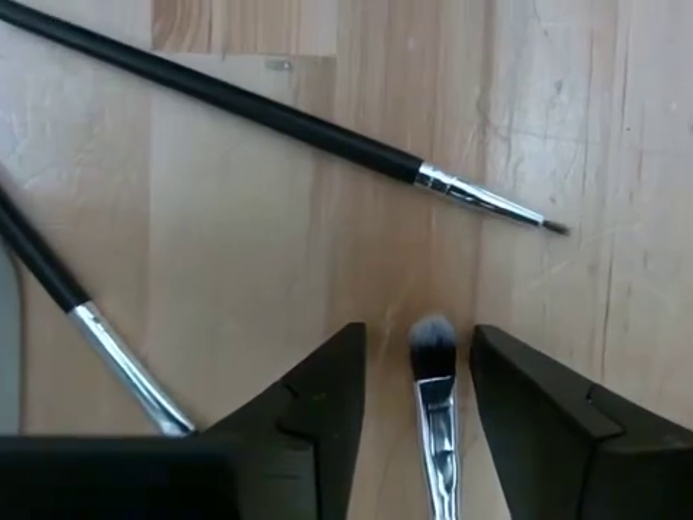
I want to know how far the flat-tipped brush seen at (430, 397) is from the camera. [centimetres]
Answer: 10.9 cm.
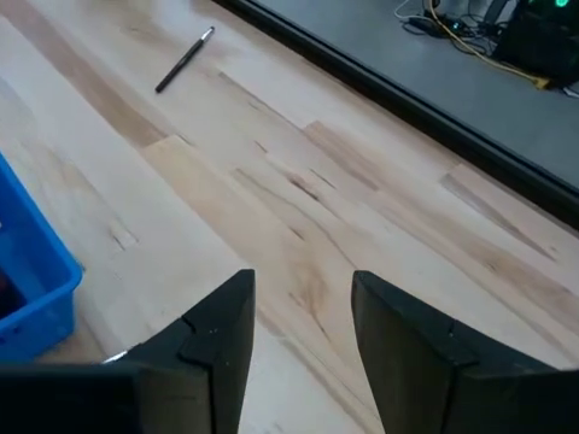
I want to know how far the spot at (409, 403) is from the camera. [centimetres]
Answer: 7.4 cm.
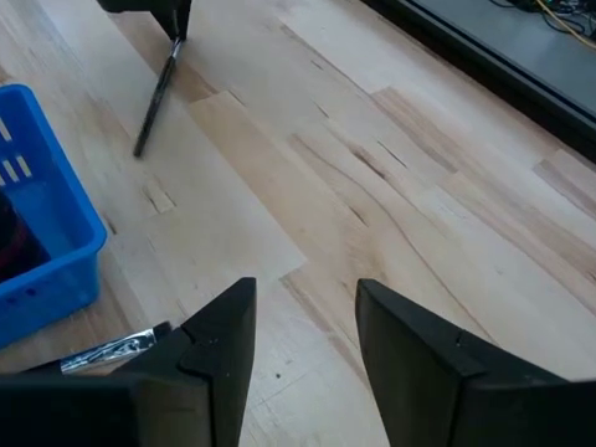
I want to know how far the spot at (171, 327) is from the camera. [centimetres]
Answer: 19.2 cm.
